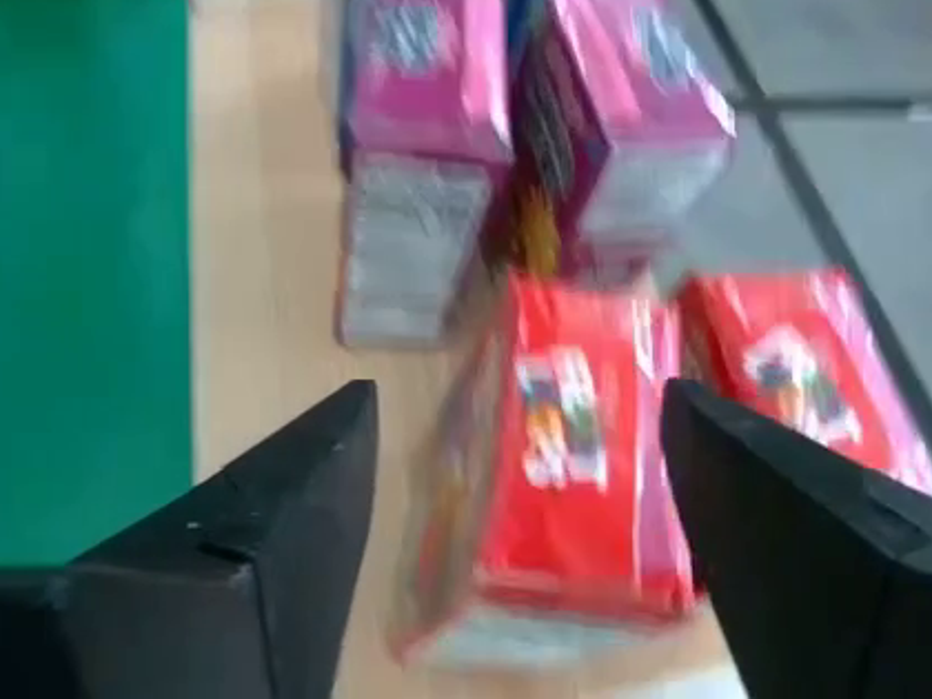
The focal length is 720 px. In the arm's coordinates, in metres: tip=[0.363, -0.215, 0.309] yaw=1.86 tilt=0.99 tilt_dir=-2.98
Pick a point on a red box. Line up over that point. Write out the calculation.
Red box: at (564, 444)
Where the gripper would land: (480, 510)
Error right in the image: about 0.016 m
Error up in the image: about 0.013 m
Image right, in the arm's axes = (cos(yaw), sin(yaw)) = (cos(1.86), sin(1.86)) = (-0.285, 0.958)
Image up, in the arm's axes = (-sin(yaw), cos(yaw)) = (-0.958, -0.285)
Move = error right * image right + error up * image up = 0.016 * (-0.285, 0.958) + 0.013 * (-0.958, -0.285) = (-0.017, 0.012) m
Goal = tip + move = (0.363, -0.215) + (-0.017, 0.012) = (0.346, -0.203) m
Length of the move = sqrt((-0.017)^2 + 0.012^2) = 0.021 m
Lined up before the move (within 0.02 m)? 0.021 >= 0.02, so no
